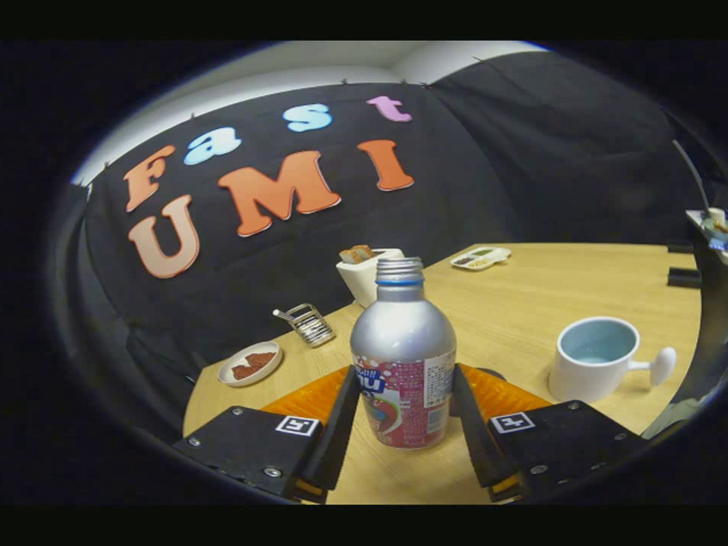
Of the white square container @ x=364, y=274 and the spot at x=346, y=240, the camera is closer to the white square container @ x=364, y=274.
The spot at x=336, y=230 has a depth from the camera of 76 centimeters.
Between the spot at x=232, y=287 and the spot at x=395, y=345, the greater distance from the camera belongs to the spot at x=232, y=287.
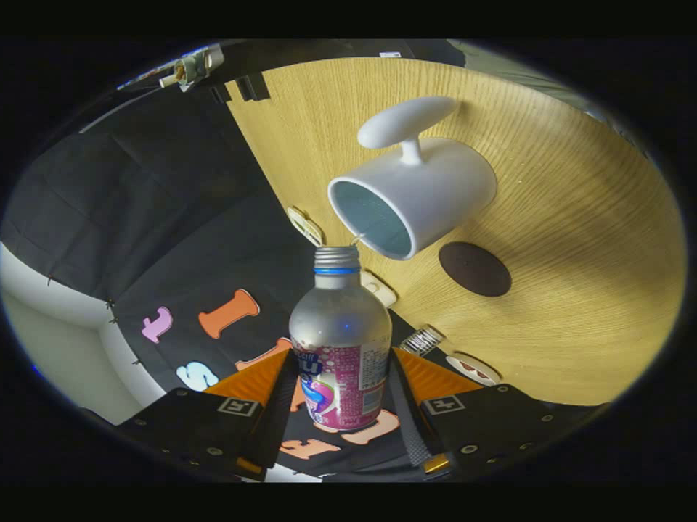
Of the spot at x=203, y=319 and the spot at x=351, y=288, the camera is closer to the spot at x=351, y=288.
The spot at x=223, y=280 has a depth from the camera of 75 centimeters.
